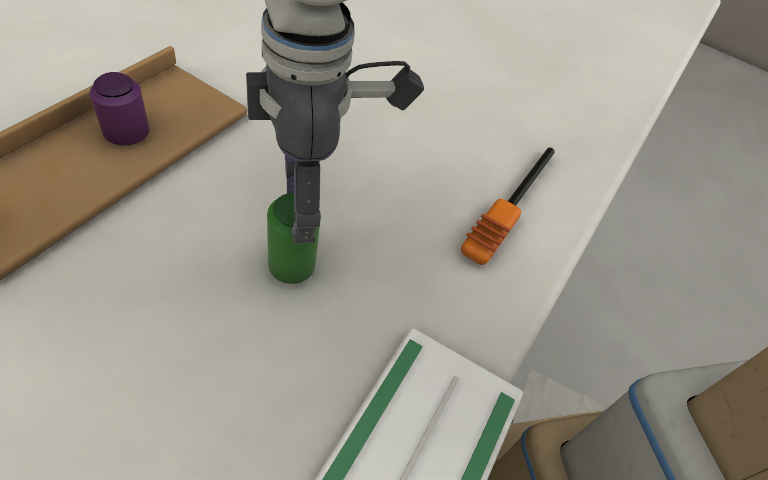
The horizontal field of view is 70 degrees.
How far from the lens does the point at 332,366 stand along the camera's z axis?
1.658ft

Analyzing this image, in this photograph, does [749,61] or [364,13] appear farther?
[749,61]

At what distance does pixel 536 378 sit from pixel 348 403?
3.395 ft

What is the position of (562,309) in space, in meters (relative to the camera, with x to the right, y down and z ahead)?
(0.503, 0.196, 1.558)

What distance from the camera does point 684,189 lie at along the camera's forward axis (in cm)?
196.8

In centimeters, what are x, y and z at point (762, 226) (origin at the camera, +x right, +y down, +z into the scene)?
(130.6, -4.7, 190.6)

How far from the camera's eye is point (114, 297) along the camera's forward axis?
0.52 m

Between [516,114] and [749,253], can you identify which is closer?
[516,114]

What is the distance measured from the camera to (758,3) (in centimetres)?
245.9

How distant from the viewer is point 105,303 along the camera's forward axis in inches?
20.12

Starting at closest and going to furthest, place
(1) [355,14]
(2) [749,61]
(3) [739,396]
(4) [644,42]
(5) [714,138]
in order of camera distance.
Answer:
1. (3) [739,396]
2. (1) [355,14]
3. (4) [644,42]
4. (5) [714,138]
5. (2) [749,61]

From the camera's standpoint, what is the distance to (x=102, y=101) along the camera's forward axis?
1.873 feet

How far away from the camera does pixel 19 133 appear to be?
582mm

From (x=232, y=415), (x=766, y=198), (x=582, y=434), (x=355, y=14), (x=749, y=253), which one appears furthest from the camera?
(x=766, y=198)

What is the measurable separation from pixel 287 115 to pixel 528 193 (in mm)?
404

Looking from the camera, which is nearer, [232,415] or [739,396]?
[232,415]

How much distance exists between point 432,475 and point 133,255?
0.35m

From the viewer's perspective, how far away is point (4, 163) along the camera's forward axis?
1.891ft

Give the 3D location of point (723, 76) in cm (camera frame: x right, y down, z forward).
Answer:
(154.3, -74.3, 251.1)

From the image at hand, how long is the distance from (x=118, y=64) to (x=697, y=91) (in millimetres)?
2425

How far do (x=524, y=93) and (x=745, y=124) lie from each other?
197.0cm

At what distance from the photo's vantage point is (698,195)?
6.427 feet

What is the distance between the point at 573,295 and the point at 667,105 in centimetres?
118.2
